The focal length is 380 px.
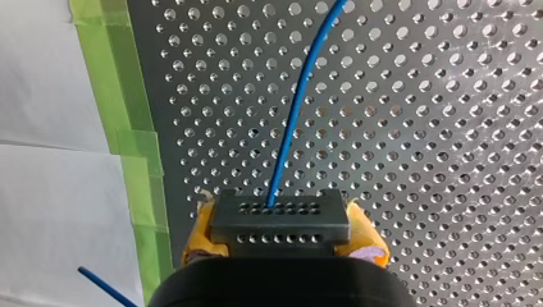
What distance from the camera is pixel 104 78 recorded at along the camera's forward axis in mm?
341

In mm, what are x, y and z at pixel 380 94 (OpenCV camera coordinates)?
(86, -56, 309)

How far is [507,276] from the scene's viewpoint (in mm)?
367

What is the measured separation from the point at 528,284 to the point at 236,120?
316mm

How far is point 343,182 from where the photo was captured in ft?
1.146

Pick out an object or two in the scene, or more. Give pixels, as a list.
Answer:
- connector (279, 212)

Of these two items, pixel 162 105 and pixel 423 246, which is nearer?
pixel 162 105

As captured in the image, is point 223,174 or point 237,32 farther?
point 223,174

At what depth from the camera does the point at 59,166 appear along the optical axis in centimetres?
39.4

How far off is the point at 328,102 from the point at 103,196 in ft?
0.825

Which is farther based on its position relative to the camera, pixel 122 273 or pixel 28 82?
pixel 122 273

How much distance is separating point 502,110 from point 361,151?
0.112 metres

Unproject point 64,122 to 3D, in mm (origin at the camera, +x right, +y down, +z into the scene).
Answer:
(-198, -40, 368)

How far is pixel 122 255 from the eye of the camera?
0.435 metres

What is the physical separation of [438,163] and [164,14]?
25.6 cm

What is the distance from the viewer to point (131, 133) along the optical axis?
361 millimetres

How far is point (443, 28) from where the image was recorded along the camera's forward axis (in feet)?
0.925

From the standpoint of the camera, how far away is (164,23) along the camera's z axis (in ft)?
1.023
